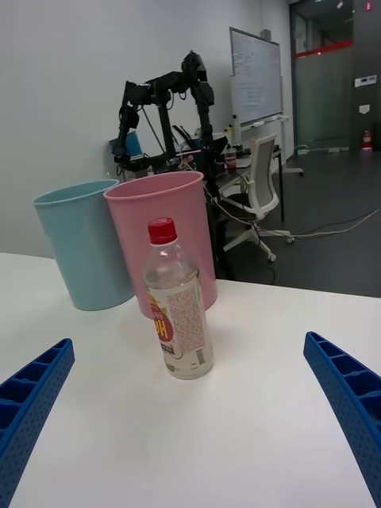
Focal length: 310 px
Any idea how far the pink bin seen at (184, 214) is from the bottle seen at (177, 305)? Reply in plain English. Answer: 15.2 centimeters
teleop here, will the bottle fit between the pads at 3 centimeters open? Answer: no
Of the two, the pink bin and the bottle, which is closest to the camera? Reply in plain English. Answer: It looks like the bottle is nearer.
